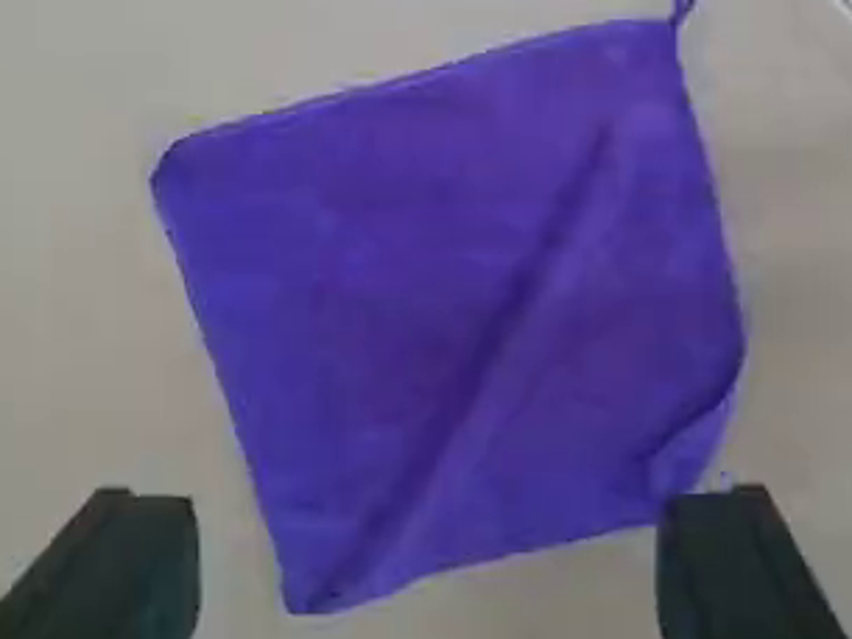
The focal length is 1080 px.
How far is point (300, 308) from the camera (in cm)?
59.8
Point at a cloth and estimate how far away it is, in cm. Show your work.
Location: (456, 272)
Endpoints: (222, 379), (719, 217)
Apparent size = √((719 − 222)² + (379 − 217)²) = 523 px
True size ≈ 29.0 cm
Distance = focal length × true size ÷ apparent size = 1080 × 29.0 ÷ 523 = 59.9 cm
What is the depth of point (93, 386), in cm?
60.8
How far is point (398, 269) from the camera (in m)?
0.593
